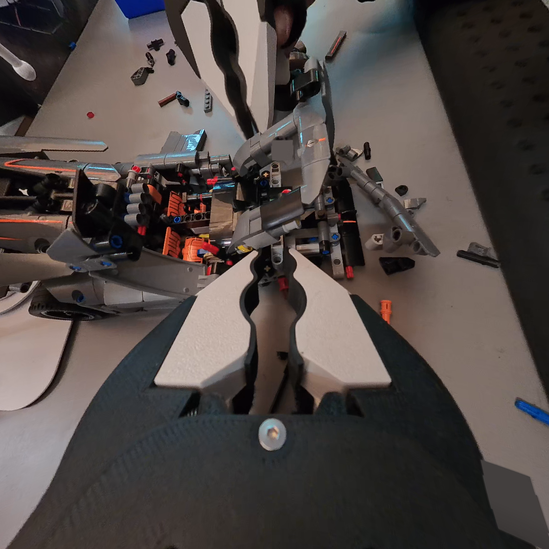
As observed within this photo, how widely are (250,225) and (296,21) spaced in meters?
0.169

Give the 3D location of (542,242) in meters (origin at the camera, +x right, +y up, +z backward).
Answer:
(0.164, 0.020, -0.141)

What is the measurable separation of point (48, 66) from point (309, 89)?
1.508 feet

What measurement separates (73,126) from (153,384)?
0.395 m

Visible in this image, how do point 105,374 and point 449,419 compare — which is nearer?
point 449,419

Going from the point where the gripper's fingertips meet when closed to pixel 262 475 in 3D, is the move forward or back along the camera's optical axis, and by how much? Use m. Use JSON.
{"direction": "back", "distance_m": 0.108}

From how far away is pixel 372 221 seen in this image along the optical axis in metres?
0.185

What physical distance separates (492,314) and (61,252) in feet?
0.788

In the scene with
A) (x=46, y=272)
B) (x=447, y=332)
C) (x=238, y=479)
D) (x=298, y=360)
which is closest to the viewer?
(x=238, y=479)

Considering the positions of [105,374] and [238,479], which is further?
[105,374]

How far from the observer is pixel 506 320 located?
5.70 inches

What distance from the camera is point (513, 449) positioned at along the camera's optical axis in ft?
0.404

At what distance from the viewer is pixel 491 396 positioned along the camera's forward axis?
5.22 inches

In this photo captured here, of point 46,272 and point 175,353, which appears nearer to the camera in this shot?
point 175,353

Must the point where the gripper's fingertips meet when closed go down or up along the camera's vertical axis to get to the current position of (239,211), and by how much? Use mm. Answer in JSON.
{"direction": "up", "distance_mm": 27}

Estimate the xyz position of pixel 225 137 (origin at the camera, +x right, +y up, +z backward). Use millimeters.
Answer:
(-53, 147, -247)

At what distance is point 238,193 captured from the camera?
156 mm

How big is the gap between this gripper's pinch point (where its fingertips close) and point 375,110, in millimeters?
190

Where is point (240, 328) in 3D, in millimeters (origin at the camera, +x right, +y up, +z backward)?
(-12, -19, -79)

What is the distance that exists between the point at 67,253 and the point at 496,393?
0.235 m

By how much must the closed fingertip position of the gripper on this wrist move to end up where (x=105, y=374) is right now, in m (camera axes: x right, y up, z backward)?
(-0.128, -0.091, -0.023)

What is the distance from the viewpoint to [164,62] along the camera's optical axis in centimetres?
32.0

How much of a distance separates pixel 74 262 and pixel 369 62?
0.332 m

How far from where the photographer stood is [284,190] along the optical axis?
150mm

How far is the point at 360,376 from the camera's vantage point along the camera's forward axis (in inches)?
2.55

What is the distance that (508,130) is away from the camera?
0.559ft

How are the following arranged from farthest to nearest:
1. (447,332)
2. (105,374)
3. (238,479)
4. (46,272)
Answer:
(105,374) → (447,332) → (46,272) → (238,479)
